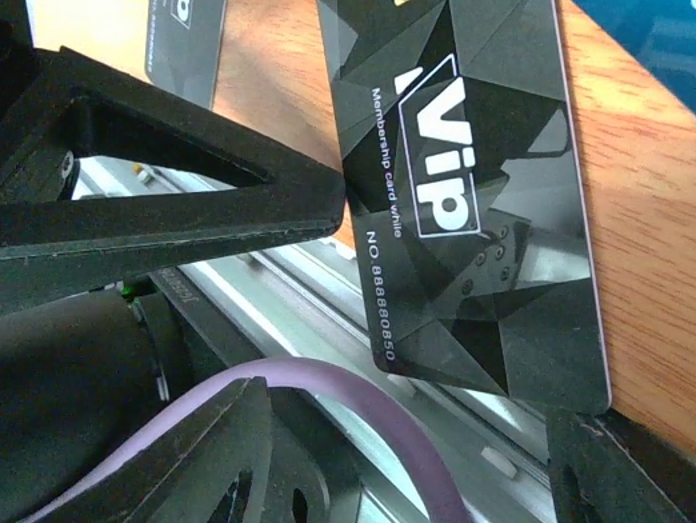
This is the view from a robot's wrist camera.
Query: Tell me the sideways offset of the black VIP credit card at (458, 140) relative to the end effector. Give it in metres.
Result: Right 0.008 metres.
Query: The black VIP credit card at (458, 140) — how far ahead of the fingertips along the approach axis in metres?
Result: 0.015 metres.
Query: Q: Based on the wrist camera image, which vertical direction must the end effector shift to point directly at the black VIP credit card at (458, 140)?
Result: Up.
